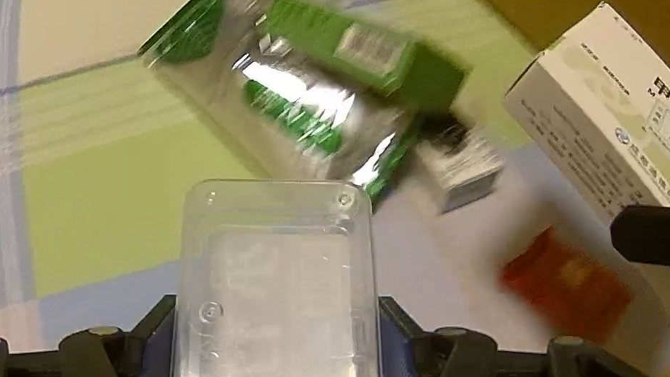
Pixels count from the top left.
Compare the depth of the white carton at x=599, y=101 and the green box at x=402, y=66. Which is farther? green box
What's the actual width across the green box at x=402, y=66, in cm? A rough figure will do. 3
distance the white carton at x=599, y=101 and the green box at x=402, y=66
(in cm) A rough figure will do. 10
